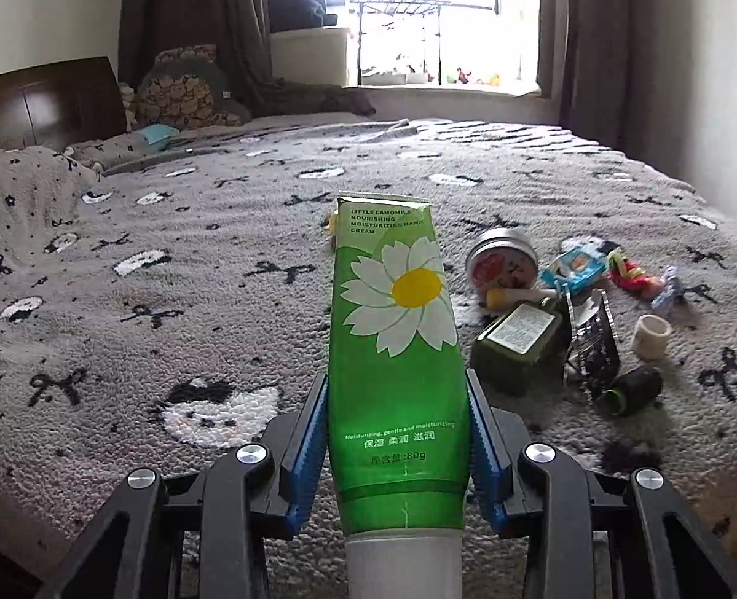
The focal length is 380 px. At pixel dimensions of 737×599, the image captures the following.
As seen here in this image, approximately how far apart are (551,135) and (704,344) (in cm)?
110.0

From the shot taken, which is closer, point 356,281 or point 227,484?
point 227,484

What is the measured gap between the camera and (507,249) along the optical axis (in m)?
0.309

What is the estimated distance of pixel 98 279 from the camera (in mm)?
421

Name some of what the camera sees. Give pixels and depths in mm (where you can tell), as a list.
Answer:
- grey blanket [120, 292]: 392 mm
- round tin [503, 264]: 320 mm
- green hand-cream tube [397, 335]: 117 mm
- dark cap-ended tube [634, 390]: 201 mm
- white ring [652, 335]
- blue packet [572, 267]: 353 mm

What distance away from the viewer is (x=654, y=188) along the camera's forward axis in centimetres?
61.9

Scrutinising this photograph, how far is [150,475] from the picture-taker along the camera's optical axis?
2.66 inches

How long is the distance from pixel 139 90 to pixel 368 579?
1.931 m

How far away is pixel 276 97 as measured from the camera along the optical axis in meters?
1.502

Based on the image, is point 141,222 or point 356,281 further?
point 141,222

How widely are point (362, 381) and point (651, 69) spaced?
6.991 ft

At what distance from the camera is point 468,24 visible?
1910 mm

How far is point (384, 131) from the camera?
100.0 centimetres

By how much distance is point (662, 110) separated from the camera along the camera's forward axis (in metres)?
1.237

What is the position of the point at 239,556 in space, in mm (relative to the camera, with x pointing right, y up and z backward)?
(-23, -43, -50)

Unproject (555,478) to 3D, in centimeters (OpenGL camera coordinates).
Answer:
(3.8, -3.8, -6.6)

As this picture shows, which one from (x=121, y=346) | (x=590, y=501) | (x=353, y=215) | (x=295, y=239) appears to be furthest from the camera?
(x=295, y=239)

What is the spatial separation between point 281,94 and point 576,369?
5.505 ft
